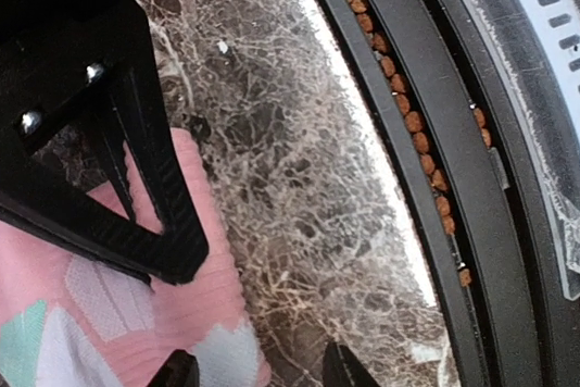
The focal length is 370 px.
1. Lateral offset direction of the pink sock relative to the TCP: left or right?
Left.
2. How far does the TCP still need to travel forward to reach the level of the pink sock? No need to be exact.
2 centimeters.
